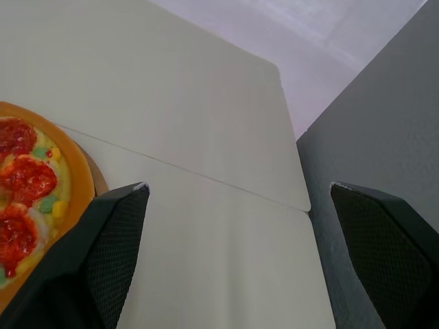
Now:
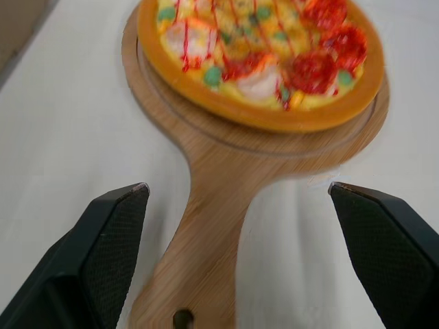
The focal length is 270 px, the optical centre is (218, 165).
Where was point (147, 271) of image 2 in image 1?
out of view
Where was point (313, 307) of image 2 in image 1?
out of view
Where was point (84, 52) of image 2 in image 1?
out of view
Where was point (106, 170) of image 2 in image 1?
out of view
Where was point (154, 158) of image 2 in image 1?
out of view
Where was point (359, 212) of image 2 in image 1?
on the gripper
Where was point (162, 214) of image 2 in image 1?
out of view
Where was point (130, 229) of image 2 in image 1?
on the gripper
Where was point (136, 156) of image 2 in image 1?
out of view
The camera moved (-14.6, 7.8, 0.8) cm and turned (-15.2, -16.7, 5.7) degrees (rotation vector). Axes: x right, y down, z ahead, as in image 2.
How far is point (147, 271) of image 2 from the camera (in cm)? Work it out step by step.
Same point in image 1: out of view, so can't triangulate
Depth ~ 12.7 cm
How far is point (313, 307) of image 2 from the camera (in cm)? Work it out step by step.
Same point in image 1: out of view, so can't triangulate
Depth ~ 13.3 cm
